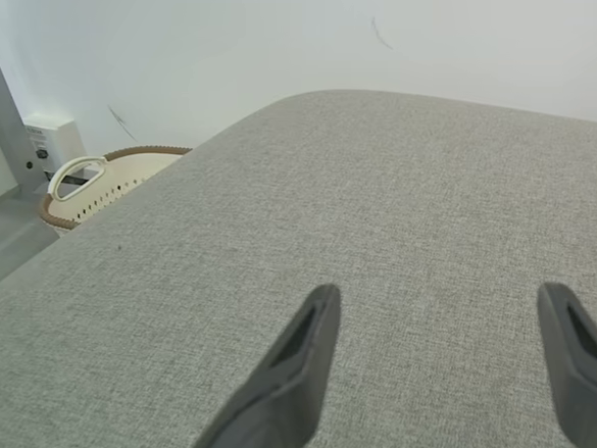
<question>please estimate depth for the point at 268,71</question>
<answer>It's roughly 70.2 cm from the lens.</answer>
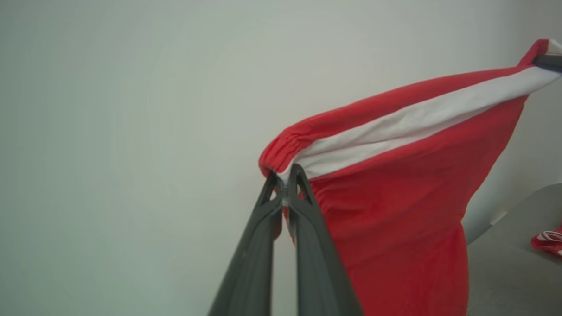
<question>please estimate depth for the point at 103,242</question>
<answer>It's roughly 30.2 cm from the lens.</answer>
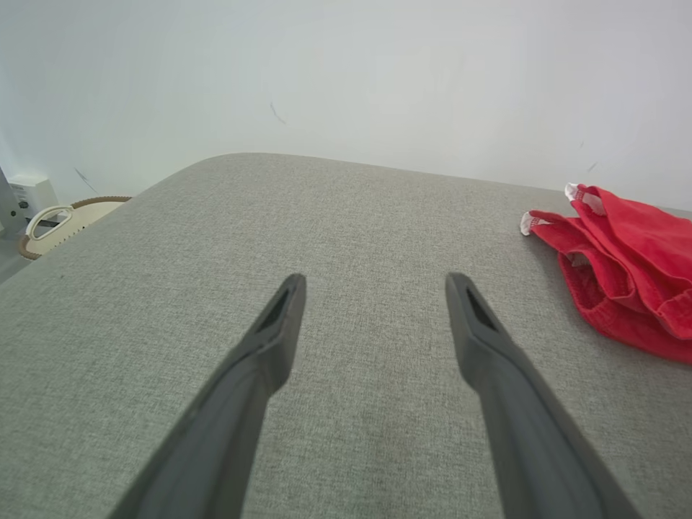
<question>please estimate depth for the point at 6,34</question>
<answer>It's roughly 59.7 cm from the lens.</answer>
